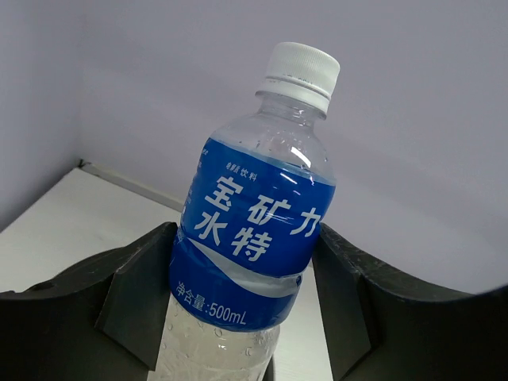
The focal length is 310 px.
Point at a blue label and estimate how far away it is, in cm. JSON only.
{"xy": [248, 234], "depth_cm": 10.9}
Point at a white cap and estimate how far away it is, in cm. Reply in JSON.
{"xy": [302, 73], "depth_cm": 11.6}
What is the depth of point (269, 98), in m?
0.122
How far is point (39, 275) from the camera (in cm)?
46.2
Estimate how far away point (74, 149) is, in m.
0.640
